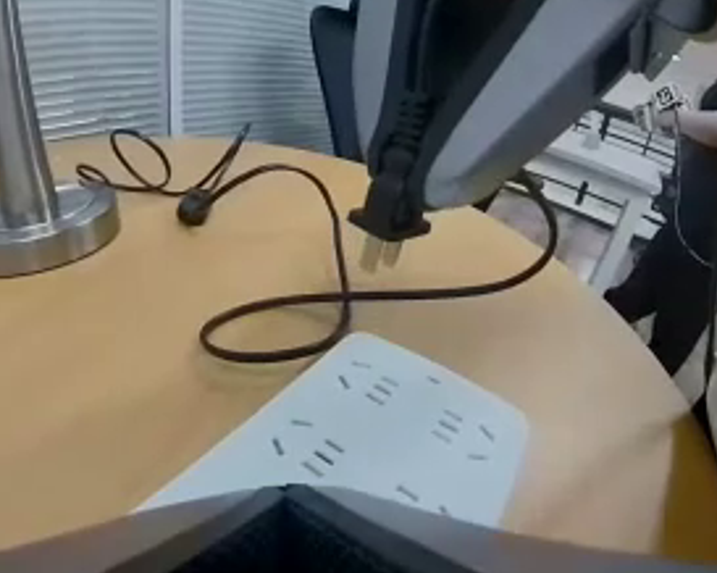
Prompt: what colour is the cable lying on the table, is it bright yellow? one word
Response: black

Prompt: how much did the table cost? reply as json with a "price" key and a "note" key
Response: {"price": null, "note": "can't tell from the photo"}

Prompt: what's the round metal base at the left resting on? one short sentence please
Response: it's resting on the wooden table.

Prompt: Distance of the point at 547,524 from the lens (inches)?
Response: Approx. 5.6 inches

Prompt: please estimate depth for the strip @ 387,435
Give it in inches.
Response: Approx. 5.7 inches

